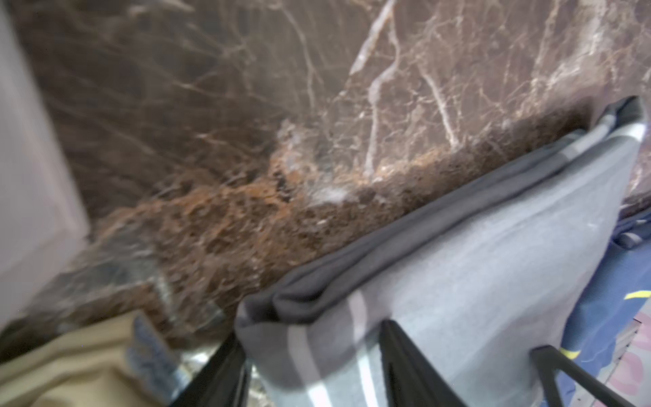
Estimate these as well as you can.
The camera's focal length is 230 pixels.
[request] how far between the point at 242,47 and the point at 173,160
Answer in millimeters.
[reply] 35 mm
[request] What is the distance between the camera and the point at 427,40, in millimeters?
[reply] 80 mm
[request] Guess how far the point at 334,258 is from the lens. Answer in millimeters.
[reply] 92 mm
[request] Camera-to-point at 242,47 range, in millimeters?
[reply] 62 mm
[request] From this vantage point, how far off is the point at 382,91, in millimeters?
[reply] 81 mm
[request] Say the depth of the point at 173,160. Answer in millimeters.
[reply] 64 mm
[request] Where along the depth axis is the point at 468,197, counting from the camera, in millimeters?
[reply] 102 mm
